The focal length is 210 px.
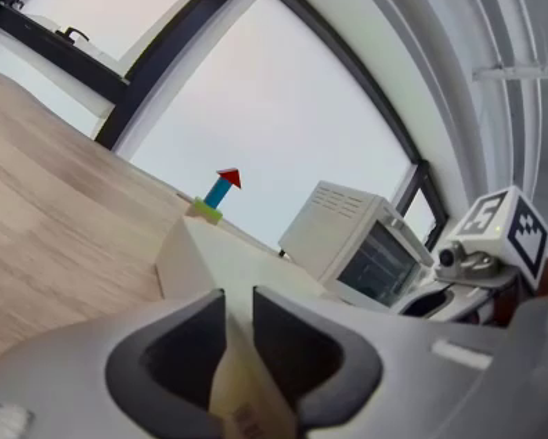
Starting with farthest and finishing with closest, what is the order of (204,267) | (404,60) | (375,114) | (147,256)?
(375,114), (404,60), (147,256), (204,267)

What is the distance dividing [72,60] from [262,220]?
3.589 feet

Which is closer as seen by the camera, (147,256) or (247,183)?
(147,256)

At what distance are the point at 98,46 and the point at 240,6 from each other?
2.121 feet

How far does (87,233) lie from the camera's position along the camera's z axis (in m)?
0.143

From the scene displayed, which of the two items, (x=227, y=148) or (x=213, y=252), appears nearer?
(x=213, y=252)

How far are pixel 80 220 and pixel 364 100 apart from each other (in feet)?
4.526

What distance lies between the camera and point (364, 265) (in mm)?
501

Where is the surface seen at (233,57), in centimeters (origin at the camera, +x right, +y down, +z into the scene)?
(-15.2, -69.8, 72.5)

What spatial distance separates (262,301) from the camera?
0.101 meters

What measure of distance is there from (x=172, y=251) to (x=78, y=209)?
116 mm

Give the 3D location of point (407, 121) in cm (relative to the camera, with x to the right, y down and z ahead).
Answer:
(88.6, -59.5, 118.0)

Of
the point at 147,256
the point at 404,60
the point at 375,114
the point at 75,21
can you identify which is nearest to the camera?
the point at 147,256

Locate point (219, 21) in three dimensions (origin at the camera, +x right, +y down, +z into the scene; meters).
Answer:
(-0.196, -0.838, 0.628)

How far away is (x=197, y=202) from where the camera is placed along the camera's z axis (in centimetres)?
36.9

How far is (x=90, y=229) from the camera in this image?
0.493 ft

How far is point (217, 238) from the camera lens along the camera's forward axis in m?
0.183

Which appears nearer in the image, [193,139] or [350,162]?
[193,139]

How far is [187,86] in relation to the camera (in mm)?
691

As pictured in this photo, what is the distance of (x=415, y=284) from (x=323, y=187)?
1.428ft

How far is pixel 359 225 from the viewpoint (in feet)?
1.538

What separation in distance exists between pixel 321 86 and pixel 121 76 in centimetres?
93.2

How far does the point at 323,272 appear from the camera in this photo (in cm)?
48.4
